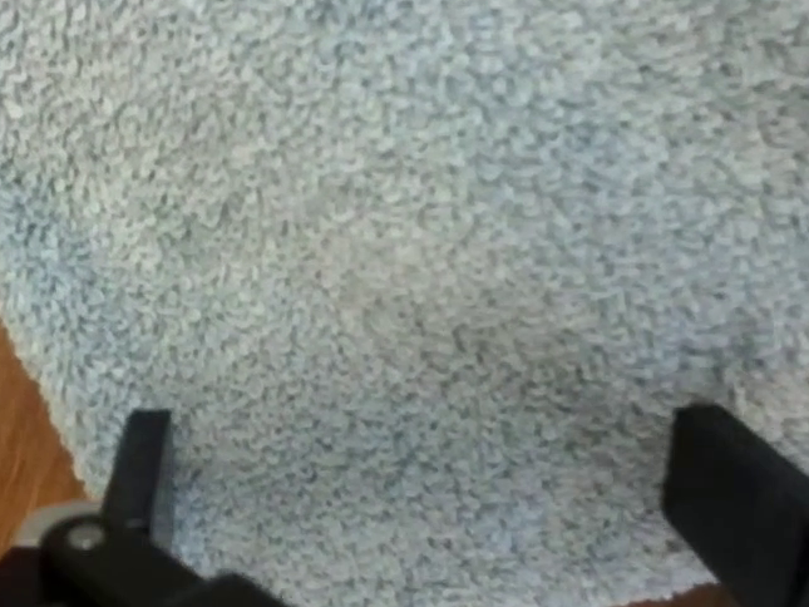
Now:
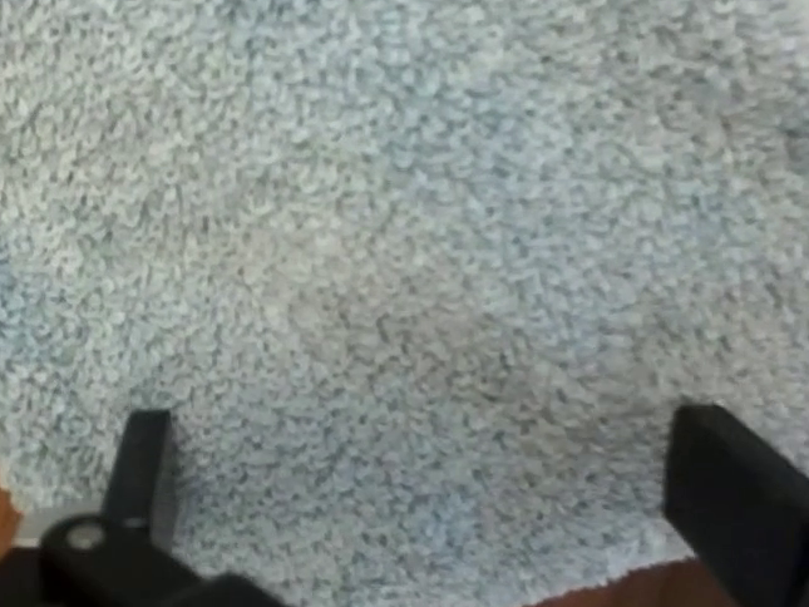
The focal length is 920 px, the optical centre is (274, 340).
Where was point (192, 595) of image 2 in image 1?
on the gripper
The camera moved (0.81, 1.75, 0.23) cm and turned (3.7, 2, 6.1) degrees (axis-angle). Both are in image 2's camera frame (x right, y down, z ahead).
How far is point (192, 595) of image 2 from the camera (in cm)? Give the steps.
Same point in image 1: it moves with the camera, so can't triangulate
Estimated depth ≈ 9.7 cm
